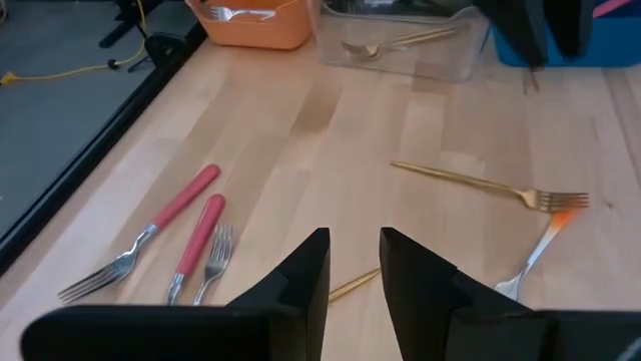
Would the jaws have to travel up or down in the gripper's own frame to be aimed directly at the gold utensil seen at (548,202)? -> down
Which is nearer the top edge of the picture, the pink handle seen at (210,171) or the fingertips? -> the pink handle seen at (210,171)
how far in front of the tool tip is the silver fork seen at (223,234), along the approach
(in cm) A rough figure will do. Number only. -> 21
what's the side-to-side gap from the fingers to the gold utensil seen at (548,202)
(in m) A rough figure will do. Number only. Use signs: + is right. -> +0.21
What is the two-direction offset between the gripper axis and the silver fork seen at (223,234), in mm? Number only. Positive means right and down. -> (-115, +111)
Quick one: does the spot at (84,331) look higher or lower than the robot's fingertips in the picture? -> lower
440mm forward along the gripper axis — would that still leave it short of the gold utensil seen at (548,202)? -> no
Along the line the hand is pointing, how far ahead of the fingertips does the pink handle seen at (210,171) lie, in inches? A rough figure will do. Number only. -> 11
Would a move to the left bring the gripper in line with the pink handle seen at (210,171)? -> yes
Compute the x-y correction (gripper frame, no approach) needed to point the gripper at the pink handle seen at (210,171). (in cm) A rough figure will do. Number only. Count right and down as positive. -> (-15, +6)
